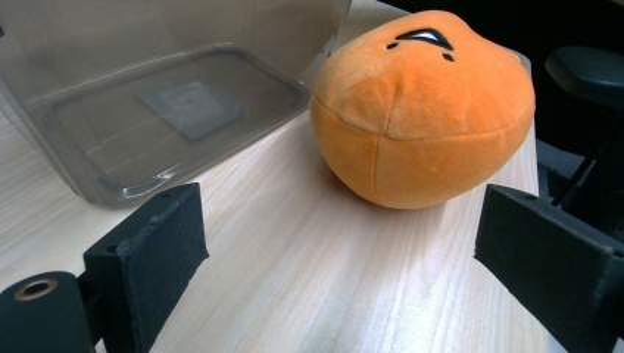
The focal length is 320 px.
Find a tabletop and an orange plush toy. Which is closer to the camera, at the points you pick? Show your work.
Tabletop: at (295, 271), depth ≈ 17.4 cm
Orange plush toy: at (423, 111), depth ≈ 13.9 cm
Depths: 13.9 < 17.4
Answer: orange plush toy
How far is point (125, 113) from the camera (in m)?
0.141
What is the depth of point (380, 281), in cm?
17.9
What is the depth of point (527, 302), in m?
0.079
